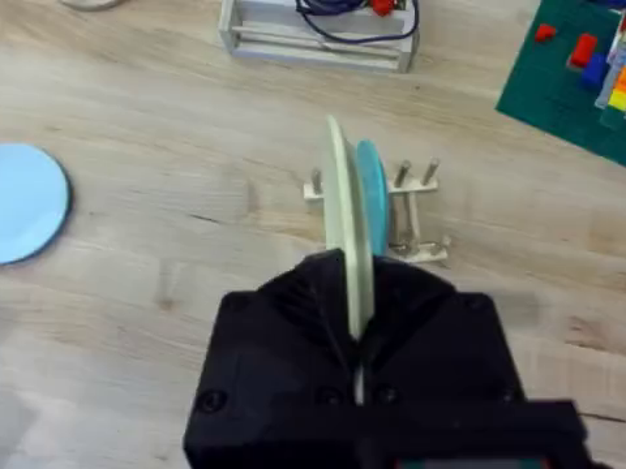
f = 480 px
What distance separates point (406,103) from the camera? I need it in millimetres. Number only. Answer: 473
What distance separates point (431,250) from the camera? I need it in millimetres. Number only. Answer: 434
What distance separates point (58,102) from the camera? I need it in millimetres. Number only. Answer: 489
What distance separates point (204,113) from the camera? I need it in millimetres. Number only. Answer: 480
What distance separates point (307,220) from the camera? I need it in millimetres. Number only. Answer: 454
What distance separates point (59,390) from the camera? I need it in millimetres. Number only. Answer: 436
